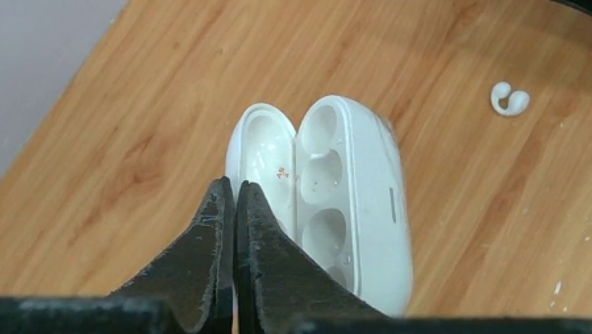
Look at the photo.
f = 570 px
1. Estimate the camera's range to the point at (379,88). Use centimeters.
48.1 cm
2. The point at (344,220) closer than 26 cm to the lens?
yes
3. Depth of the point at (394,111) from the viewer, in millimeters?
470 mm
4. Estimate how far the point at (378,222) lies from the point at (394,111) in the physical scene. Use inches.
13.1 in
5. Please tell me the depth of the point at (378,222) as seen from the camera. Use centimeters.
14.7 cm
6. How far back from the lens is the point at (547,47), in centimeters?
44.8 cm
